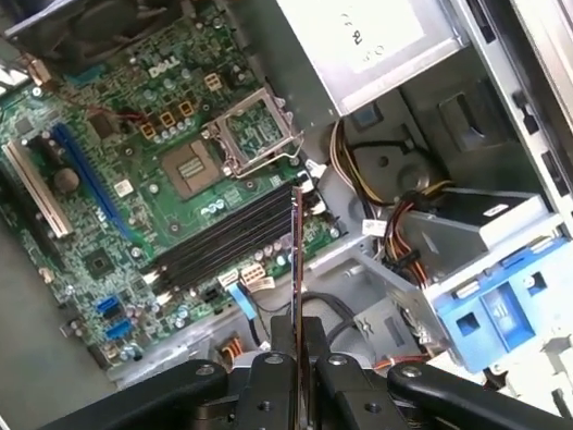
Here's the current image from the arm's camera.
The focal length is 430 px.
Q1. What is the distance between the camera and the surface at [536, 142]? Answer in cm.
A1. 23.4 cm

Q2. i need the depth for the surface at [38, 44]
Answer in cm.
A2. 23.1 cm

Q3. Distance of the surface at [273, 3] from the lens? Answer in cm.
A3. 23.0 cm

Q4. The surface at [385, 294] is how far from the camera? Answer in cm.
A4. 36.4 cm

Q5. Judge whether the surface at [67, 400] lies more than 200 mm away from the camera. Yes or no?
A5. yes

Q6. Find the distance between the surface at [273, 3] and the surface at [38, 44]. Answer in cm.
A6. 13.3 cm

